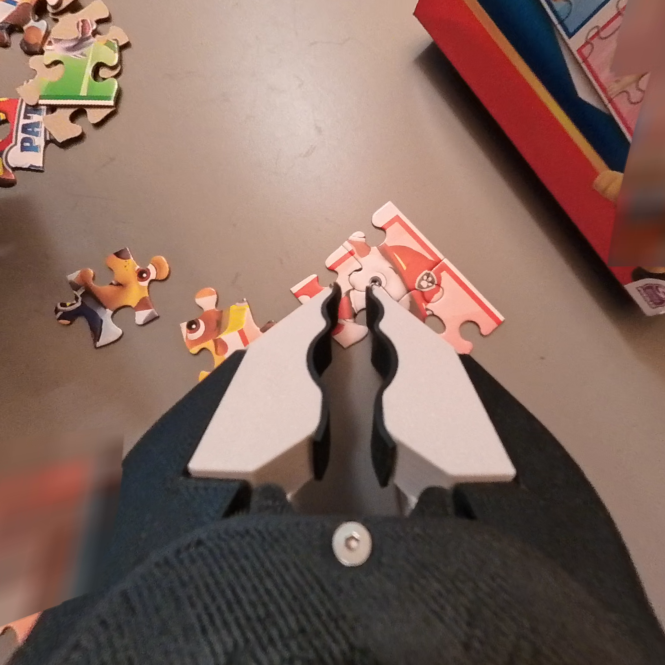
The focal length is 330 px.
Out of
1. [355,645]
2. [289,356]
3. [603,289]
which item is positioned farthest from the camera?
[603,289]

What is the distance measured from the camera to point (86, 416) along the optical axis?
0.525 ft

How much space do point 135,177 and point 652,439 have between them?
276 millimetres

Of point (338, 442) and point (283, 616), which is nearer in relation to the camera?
point (283, 616)

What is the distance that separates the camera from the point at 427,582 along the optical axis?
0.047 metres

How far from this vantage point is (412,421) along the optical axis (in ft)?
0.241

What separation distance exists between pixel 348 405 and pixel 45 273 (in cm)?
16.0

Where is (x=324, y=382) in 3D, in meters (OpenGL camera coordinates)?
(-0.002, -0.023, -0.154)

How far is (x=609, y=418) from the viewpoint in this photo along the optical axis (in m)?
0.142

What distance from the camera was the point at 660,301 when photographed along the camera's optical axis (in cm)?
12.3

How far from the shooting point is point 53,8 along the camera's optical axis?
0.179 meters

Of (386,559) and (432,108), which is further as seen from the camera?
(432,108)

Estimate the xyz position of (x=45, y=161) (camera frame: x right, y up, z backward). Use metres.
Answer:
(-0.145, 0.088, -0.174)

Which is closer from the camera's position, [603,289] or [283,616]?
[283,616]

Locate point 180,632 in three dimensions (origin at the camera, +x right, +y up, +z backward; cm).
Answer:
(-1.9, -3.8, -4.5)

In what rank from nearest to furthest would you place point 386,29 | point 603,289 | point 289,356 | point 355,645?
point 355,645
point 289,356
point 603,289
point 386,29

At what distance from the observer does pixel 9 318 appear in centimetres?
16.7

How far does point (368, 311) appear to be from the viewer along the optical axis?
0.413 ft

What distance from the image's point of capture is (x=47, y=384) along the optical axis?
16.3cm

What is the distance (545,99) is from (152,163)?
0.603 feet

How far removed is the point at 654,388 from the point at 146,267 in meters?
0.246

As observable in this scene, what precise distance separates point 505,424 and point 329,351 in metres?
0.057

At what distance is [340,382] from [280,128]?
133 millimetres
